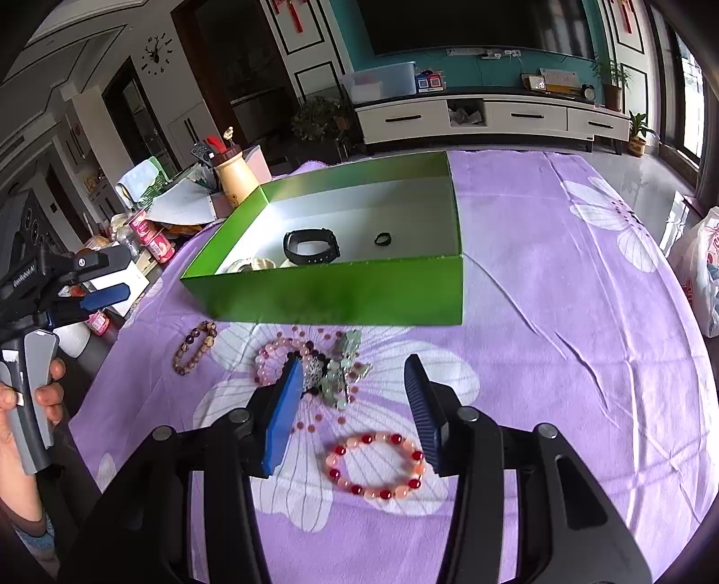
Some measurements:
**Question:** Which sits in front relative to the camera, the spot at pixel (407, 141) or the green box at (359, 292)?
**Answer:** The green box at (359, 292)

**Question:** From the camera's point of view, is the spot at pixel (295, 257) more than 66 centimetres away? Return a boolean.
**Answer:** False

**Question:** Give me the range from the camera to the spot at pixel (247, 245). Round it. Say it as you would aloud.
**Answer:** Thirty-six centimetres

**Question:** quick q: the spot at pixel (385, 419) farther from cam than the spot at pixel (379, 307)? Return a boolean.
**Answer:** False

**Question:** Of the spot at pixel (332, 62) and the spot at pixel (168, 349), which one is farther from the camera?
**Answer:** The spot at pixel (332, 62)

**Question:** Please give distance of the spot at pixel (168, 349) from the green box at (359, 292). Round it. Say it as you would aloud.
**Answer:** Twenty-seven centimetres

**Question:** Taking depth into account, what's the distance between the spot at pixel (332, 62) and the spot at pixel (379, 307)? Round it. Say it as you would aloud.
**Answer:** Two hundred fifteen centimetres

